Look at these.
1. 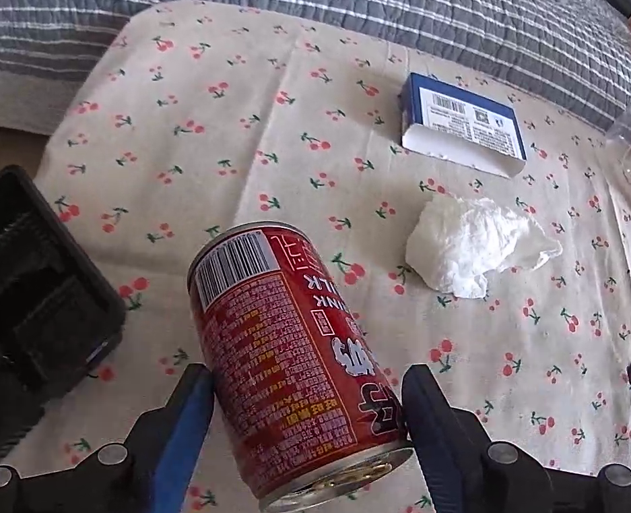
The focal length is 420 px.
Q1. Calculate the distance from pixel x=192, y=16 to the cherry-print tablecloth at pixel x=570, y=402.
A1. The distance from pixel x=192, y=16 to the cherry-print tablecloth at pixel x=570, y=402 is 39.2 cm.

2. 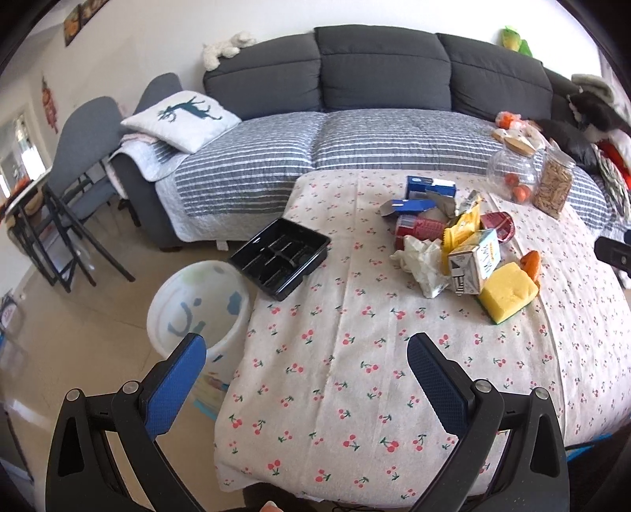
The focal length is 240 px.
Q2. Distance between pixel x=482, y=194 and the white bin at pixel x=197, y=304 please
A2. Taking depth into account, pixel x=482, y=194 and the white bin at pixel x=197, y=304 are 67.2 cm apart.

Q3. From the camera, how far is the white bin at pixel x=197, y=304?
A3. From where the picture was taken, the white bin at pixel x=197, y=304 is about 44.5 cm away.

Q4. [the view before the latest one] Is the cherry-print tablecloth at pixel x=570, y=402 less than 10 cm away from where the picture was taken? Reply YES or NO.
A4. NO

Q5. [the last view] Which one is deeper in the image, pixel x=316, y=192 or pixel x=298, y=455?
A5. Of the pair pixel x=298, y=455 and pixel x=316, y=192, the one farther out is pixel x=316, y=192.

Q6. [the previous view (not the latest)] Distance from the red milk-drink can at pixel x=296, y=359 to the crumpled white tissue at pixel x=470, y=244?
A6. A straight line from the crumpled white tissue at pixel x=470, y=244 to the red milk-drink can at pixel x=296, y=359 would be 14.2 cm long.

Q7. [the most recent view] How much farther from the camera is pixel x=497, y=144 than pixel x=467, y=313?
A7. The distance from the camera to pixel x=497, y=144 exceeds that to pixel x=467, y=313 by 28.0 cm.

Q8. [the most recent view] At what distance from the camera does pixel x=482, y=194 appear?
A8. Pixel x=482, y=194 sits 43.8 cm from the camera.

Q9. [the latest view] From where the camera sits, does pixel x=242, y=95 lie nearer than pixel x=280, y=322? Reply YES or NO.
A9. NO

